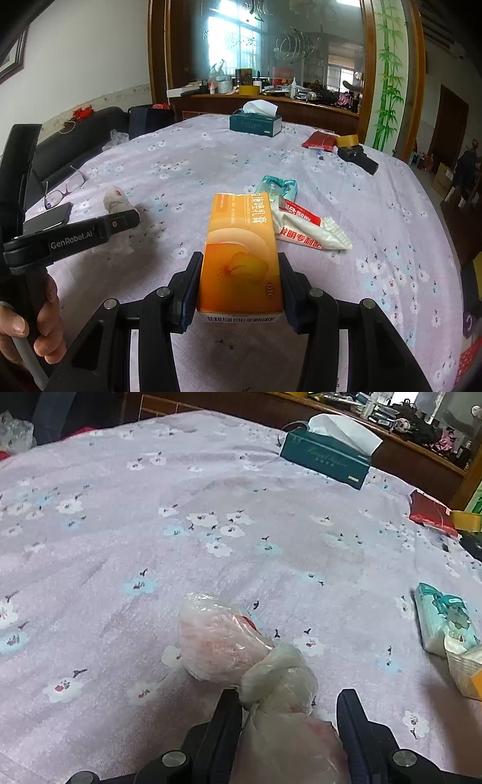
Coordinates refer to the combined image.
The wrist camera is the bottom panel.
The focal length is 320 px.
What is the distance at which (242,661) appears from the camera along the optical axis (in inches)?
4.31

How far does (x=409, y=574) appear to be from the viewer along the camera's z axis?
304 millimetres

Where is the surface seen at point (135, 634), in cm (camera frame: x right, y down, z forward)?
(-6.2, 2.6, 17.8)

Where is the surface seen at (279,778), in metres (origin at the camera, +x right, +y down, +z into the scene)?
(0.010, 0.058, 0.084)

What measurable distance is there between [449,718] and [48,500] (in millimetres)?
393

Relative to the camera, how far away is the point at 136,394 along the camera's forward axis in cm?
97.1

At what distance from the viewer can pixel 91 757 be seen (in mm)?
119

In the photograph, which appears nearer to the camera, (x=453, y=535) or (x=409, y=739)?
(x=409, y=739)

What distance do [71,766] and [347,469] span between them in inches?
20.00

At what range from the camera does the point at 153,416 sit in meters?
0.984

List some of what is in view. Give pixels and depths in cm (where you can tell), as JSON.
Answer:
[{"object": "floral tablecloth", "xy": [96, 561], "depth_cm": 21.8}, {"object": "knotted clear plastic bag", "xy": [285, 768]}, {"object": "dark green tissue box", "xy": [325, 454], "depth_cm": 46.6}]

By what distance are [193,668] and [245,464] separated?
0.379 metres

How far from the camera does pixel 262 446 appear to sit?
52.1 centimetres

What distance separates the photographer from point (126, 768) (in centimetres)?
12.0

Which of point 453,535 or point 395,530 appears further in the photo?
point 453,535

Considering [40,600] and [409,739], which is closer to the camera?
[409,739]

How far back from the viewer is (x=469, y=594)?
1.023 feet

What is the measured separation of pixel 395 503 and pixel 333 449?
0.142 m
